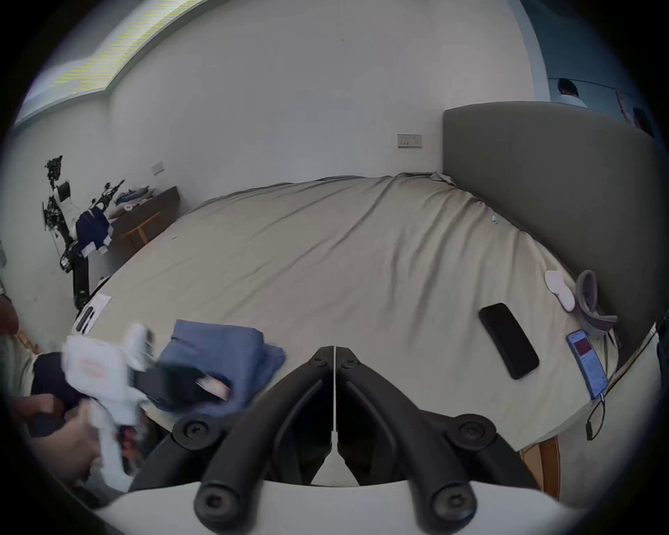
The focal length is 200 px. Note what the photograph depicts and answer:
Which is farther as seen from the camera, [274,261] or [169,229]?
[169,229]

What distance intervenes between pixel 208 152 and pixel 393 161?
56.43 inches

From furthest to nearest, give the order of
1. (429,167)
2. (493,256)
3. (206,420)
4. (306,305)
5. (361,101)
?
(429,167) → (361,101) → (493,256) → (306,305) → (206,420)

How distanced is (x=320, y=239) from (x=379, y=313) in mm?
318

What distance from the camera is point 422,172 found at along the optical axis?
1246 millimetres

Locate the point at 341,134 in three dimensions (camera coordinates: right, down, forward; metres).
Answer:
(0.051, -0.896, 1.141)

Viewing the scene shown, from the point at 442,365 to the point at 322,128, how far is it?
1.41 metres

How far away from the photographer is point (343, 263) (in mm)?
472

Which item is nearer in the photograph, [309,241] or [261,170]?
[309,241]

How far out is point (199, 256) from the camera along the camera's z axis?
0.60 meters

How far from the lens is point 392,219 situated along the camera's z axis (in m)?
0.64

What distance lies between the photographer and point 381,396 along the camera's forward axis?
63 millimetres

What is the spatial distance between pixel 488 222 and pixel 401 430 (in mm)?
794

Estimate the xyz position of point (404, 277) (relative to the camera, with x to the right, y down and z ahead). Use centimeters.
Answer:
(15.0, 1.9, 40.7)

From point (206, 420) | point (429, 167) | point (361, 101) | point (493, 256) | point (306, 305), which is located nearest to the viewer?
point (206, 420)

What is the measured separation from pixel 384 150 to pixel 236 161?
110.2cm

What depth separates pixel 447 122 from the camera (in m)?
0.91

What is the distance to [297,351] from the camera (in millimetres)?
295

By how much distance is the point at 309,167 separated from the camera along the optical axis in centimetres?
129.2

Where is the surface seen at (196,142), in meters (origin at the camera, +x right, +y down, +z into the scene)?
(-1.120, -1.021, 1.136)

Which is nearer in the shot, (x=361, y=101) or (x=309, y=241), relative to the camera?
(x=309, y=241)

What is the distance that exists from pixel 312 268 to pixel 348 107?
1.20 metres

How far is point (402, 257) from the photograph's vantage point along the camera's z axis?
18.24 inches
